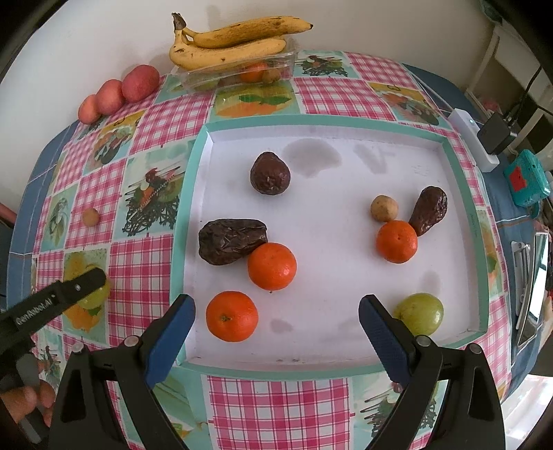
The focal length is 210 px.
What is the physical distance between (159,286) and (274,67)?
298 millimetres

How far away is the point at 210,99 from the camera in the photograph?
25.1cm

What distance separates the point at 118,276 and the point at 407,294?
293mm

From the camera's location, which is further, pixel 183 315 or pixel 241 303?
pixel 241 303

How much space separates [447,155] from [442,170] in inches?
0.85

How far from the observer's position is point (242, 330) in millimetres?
135

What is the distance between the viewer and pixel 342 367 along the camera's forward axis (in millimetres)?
141

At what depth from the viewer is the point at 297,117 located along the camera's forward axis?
190 mm

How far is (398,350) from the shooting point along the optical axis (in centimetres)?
6.4

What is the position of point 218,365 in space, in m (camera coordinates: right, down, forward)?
(-0.047, 0.105, 0.148)

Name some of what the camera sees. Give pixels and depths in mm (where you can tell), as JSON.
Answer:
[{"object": "white wall", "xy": [86, 42]}, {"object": "white tray", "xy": [346, 180], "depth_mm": 193}]

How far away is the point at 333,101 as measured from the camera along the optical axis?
22.9cm

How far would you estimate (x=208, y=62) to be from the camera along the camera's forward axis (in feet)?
0.656

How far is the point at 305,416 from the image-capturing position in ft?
0.437

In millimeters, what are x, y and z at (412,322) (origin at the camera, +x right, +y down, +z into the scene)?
(103, 64, 127)

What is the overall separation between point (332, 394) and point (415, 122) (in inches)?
13.21

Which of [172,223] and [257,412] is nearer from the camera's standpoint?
[257,412]

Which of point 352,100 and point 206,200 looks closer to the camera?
point 206,200
